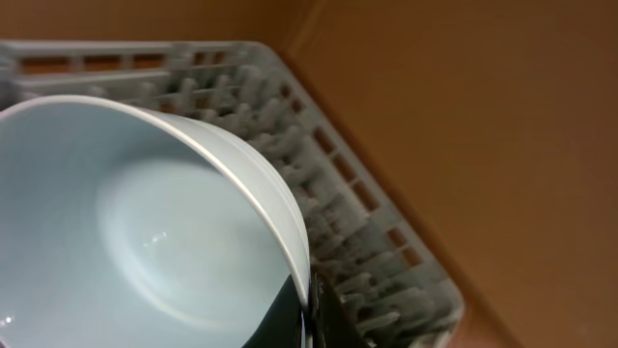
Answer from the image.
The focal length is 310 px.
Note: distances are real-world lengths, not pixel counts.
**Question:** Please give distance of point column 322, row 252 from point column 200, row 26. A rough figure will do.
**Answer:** Estimated: 16 inches.

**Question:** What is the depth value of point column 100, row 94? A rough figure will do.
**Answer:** That's 15 inches.

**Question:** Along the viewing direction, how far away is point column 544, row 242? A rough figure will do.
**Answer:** That's 19 inches.

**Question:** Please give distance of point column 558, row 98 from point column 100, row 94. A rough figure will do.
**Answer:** Straight line: 24 inches.

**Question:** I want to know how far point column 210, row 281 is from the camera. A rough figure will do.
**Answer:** The depth is 6 inches.

